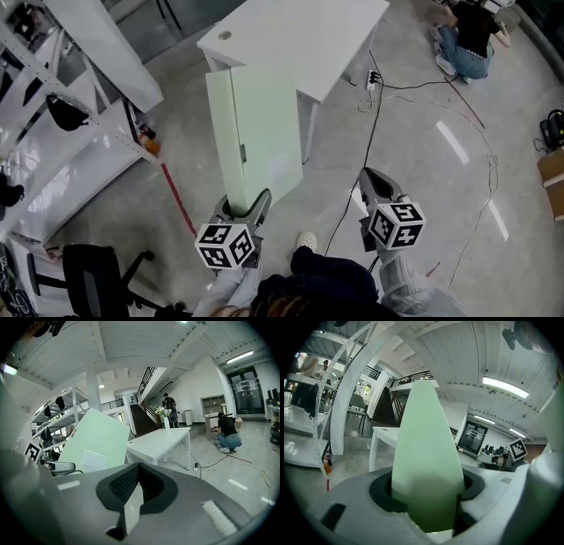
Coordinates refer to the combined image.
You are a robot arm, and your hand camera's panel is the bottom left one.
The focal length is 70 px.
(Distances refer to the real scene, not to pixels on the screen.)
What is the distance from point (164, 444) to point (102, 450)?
0.471 meters

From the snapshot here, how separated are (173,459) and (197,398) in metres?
2.762

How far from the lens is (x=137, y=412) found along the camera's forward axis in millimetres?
5343

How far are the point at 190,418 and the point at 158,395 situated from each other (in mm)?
3188

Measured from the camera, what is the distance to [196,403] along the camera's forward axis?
2.262 meters

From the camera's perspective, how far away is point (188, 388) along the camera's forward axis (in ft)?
7.595

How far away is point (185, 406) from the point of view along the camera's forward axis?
2.905m

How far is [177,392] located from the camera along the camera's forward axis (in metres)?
3.004

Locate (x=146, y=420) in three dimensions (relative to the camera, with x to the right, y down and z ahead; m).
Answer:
(0.433, -0.808, 4.297)

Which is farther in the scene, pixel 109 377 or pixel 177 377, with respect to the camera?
pixel 109 377

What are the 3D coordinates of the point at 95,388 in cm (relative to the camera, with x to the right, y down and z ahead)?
(-102.4, -103.2, 121.3)

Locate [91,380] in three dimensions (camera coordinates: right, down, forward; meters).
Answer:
(-1.161, -1.240, 1.137)

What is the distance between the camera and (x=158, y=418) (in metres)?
3.491

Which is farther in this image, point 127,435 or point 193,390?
point 193,390

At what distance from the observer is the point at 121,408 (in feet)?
21.180

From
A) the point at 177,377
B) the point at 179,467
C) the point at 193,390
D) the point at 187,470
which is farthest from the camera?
the point at 177,377

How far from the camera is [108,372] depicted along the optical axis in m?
4.728

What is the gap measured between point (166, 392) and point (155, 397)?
1211 millimetres

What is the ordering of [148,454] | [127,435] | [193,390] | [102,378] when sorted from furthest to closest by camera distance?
[102,378] > [193,390] > [148,454] > [127,435]

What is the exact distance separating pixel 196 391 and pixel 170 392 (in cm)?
174.9

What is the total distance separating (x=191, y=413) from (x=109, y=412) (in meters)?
6.658

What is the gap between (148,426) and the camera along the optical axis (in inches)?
152.81
